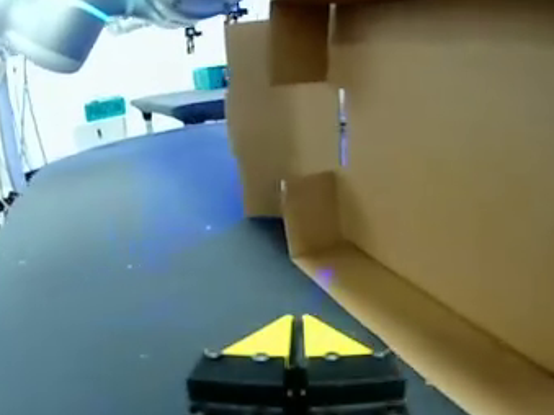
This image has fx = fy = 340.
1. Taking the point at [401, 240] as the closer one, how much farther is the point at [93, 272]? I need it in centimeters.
3.4cm
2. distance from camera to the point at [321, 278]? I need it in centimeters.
17.6cm
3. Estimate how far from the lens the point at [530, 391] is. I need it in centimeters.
8.8cm
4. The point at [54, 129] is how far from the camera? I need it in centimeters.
231.8cm
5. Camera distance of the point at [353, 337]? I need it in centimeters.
13.6cm
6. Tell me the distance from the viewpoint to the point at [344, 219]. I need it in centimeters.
19.8cm
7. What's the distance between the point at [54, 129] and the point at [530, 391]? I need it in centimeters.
301.8cm
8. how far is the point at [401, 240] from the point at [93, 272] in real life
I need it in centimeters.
18.0cm
